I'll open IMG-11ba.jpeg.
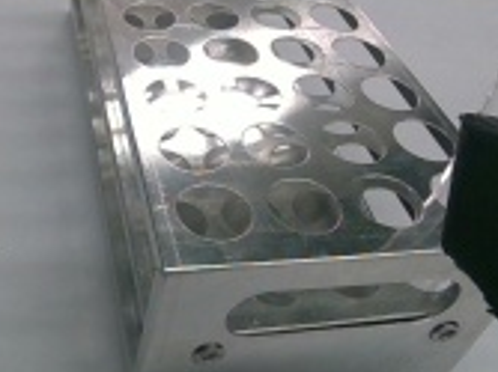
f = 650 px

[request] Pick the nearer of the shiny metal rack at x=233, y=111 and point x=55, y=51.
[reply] The shiny metal rack at x=233, y=111.
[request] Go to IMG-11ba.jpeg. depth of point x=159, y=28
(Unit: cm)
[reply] Approximately 21.9 cm.
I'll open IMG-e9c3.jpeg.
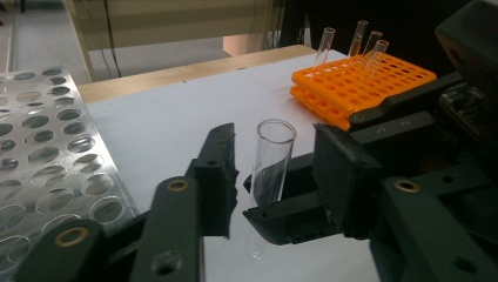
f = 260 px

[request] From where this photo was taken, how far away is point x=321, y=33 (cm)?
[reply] Approximately 141.2 cm.
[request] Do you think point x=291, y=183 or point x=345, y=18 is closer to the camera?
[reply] Point x=291, y=183.
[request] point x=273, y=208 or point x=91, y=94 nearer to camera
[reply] Point x=273, y=208.
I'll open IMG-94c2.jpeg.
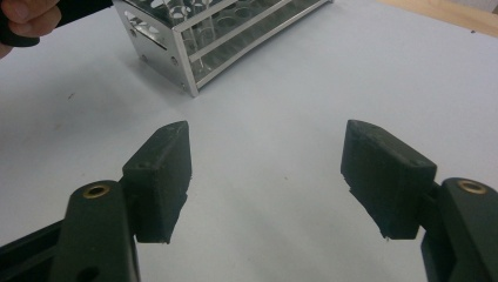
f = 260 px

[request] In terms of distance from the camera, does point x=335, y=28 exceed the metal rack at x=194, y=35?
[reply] Yes.
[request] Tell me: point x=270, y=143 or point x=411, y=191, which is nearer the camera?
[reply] Point x=411, y=191.
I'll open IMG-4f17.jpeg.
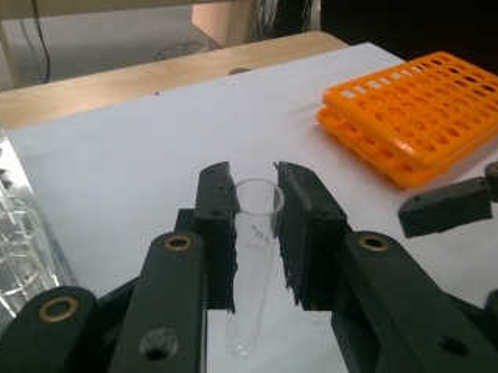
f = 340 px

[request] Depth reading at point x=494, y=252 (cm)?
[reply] Approximately 30.0 cm.
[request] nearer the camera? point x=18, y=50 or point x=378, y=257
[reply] Point x=378, y=257.
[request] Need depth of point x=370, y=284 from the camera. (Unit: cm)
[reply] Approximately 6.4 cm.
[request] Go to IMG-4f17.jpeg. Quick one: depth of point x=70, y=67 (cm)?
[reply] Approximately 161.0 cm.
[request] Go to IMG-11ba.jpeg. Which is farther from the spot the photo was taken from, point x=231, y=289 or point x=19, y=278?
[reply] Point x=19, y=278.
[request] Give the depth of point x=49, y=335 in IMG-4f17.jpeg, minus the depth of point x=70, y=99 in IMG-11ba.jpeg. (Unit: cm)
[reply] -24.9 cm.
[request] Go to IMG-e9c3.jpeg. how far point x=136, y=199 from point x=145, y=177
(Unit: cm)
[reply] Approximately 2.9 cm.
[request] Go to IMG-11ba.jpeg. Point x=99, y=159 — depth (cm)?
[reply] Approximately 25.8 cm.
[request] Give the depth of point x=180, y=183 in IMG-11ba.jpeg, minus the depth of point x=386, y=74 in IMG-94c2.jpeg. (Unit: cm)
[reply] -8.6 cm.
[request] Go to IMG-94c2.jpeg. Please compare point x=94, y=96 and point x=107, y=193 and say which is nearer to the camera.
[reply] Point x=107, y=193.
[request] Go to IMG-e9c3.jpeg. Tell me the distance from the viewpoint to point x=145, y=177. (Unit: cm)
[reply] Approximately 26.7 cm.
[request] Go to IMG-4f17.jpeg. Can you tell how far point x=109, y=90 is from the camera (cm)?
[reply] Approximately 39.8 cm.
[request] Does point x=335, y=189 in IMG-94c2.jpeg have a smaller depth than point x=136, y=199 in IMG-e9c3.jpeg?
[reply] Yes.
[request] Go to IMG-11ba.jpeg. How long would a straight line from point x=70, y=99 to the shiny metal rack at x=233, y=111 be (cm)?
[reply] Approximately 13.6 cm.
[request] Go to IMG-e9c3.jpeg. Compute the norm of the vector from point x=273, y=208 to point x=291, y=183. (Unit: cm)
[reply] Approximately 2.6 cm.
